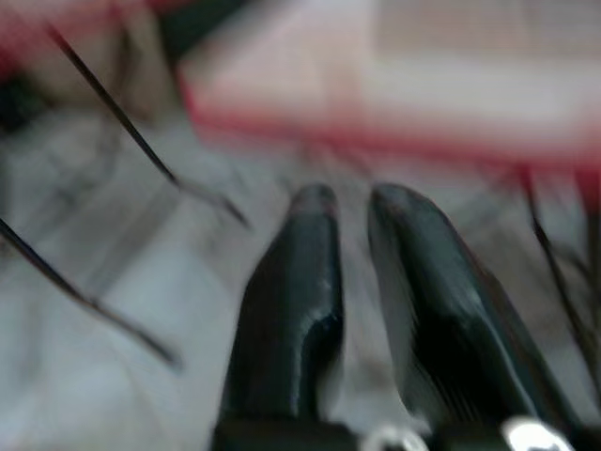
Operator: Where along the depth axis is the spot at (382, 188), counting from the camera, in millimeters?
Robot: 86 mm
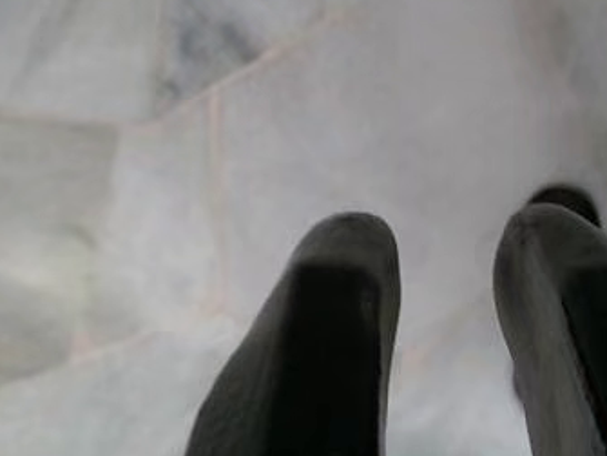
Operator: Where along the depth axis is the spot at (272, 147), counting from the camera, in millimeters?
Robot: 697 mm
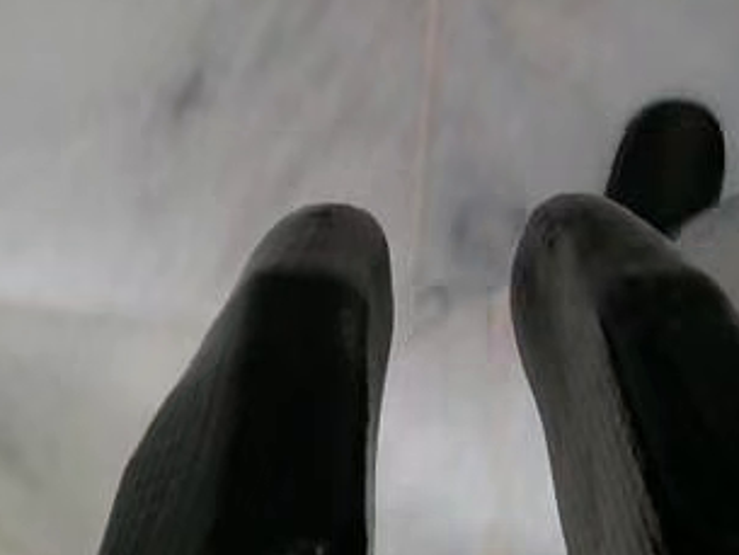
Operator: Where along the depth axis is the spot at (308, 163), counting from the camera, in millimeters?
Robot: 677 mm
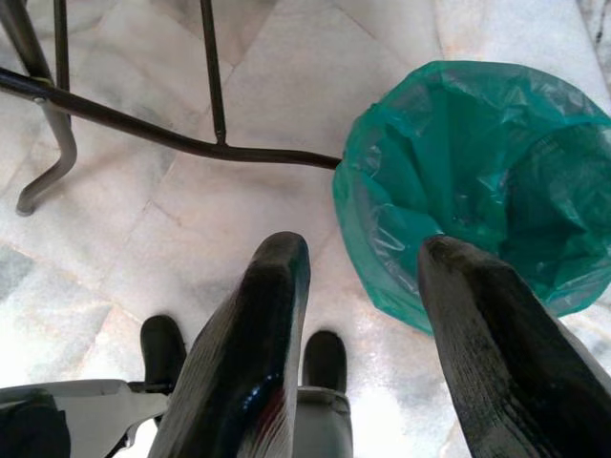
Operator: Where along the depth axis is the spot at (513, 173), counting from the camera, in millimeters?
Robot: 480 mm
